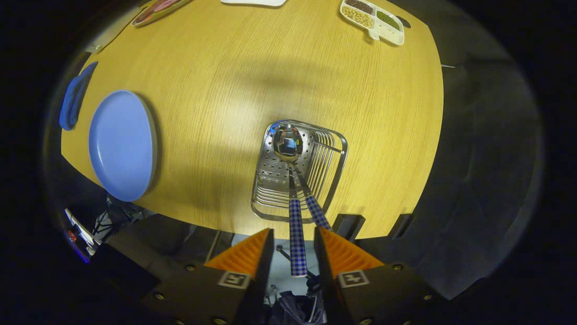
The spoon @ (288, 144) lies at a distance from the spot at pixel (285, 285) of about 148.3 cm.
The scene depth at the counter @ (271, 84) is 21.6 cm.
Of the spoon @ (288, 144) and the spot at pixel (285, 285), the more remote from the camera is the spot at pixel (285, 285).
